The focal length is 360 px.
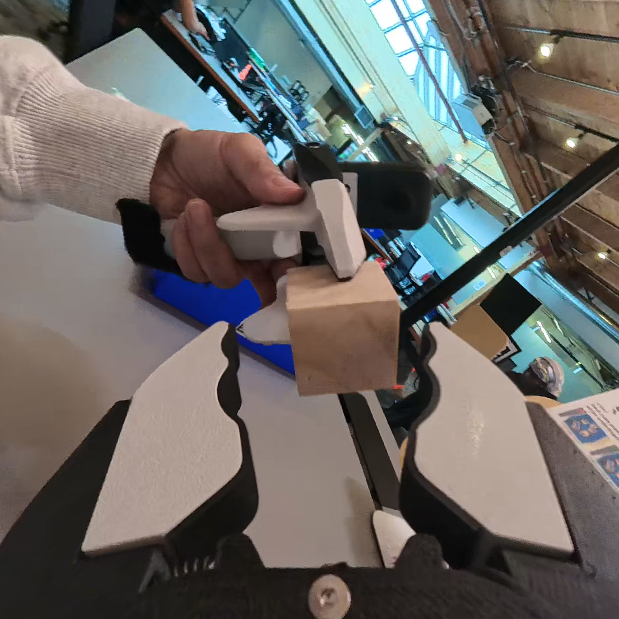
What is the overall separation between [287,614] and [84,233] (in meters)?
0.49

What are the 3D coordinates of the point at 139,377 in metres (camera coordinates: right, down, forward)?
(-0.164, 0.069, 0.357)

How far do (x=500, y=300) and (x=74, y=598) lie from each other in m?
2.19

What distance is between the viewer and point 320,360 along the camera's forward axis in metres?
0.13

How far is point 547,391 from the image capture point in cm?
198.9

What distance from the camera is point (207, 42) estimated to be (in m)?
3.16

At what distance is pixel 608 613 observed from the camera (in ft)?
0.15

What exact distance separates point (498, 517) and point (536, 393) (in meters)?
2.34

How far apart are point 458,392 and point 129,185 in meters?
0.22

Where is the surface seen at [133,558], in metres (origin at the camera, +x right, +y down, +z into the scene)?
(-0.028, 0.040, 0.056)

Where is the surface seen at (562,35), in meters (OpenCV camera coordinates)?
(2.545, -2.707, 3.822)

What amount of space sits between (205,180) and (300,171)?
0.06 metres

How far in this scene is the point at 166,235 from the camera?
0.716 ft

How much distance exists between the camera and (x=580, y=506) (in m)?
0.06

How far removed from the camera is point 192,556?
0.207 ft

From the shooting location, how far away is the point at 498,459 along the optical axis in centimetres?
7.0

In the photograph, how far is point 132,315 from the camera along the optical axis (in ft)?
1.36

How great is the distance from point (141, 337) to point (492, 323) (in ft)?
6.40
